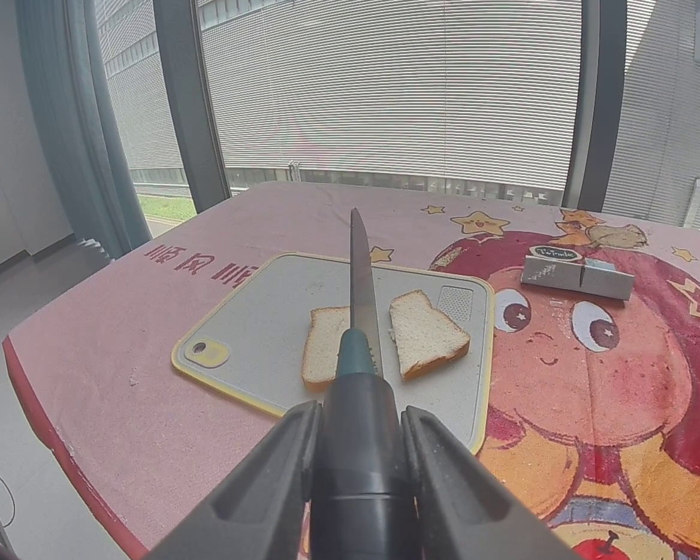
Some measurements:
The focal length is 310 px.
Along the viewing direction, how far away is pixel (416, 50), in centimeters? Number only. Answer: 74.7
How far away from the viewer does the halves @ (324, 347) sit, in centimeters? Number only. Answer: 23.7
I'm trying to tell which is farther from the camera, the small grey block @ (576, 272) or pixel (419, 48). Answer: pixel (419, 48)
Depth check: which is nearer the camera, pixel (398, 27) or pixel (493, 318)? Answer: pixel (493, 318)
Am I right that pixel (528, 317) is closer to the camera than pixel (108, 82), or not? Answer: Yes
How far is pixel (564, 97) from me, looking through this camera, in centimeters? Number only. Answer: 63.4
How far is the small grey block @ (576, 272) from pixel (398, 27), in centimeters? Number only. Answer: 86.4
